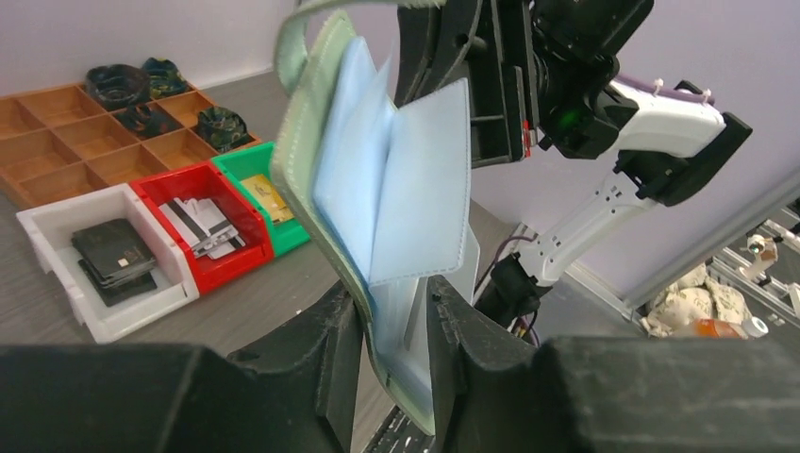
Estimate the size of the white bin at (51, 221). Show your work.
True span ≈ 18.5 cm
Opposite edges: (80, 196), (145, 325)
Span in the image = sqrt((145 - 80)^2 + (325 - 196)^2) = 144 px
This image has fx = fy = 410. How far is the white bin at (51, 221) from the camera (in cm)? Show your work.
Depth = focal length * true span / span in the image = 410 * 18.5 / 144 = 52.7 cm
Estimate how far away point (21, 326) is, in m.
0.46
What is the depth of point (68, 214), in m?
0.50
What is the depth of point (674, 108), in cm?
38.7
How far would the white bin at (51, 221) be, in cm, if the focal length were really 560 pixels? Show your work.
Depth = focal length * true span / span in the image = 560 * 18.5 / 144 = 71.9 cm
